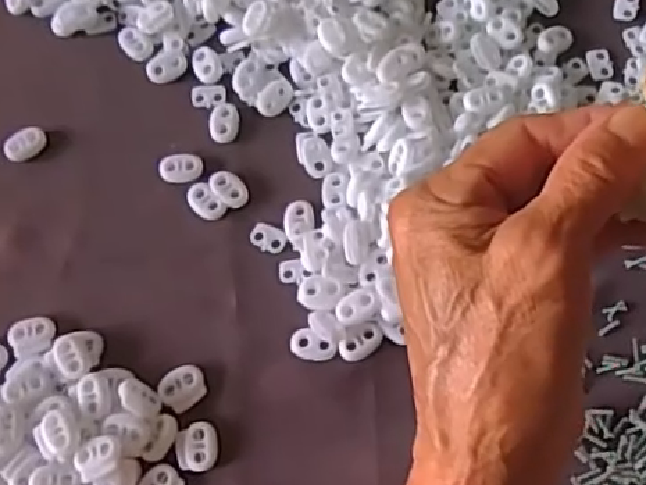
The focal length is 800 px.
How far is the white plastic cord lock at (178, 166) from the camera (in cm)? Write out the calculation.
Endpoints: (158, 170), (203, 167)
Physical size ≈ 2.4 cm
Size in the image = sqrt((203 - 158)^2 + (170 - 167)^2) = 45 px
Depth = focal length * physical size / size in the image = 800 * 2.4 / 45 = 42.7 cm
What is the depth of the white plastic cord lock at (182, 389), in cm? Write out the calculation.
Endpoints: (161, 401), (203, 373)
Physical size ≈ 2.5 cm
Size in the image = sqrt((203 - 161)^2 + (401 - 373)^2) = 50 px
Depth = focal length * physical size / size in the image = 800 * 2.5 / 50 = 40.0 cm
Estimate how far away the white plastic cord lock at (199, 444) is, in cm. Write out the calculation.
Endpoints: (198, 421), (198, 473)
Physical size ≈ 2.4 cm
Size in the image = 473 - 421 = 52 px
Depth = focal length * physical size / size in the image = 800 * 2.4 / 52 = 36.9 cm
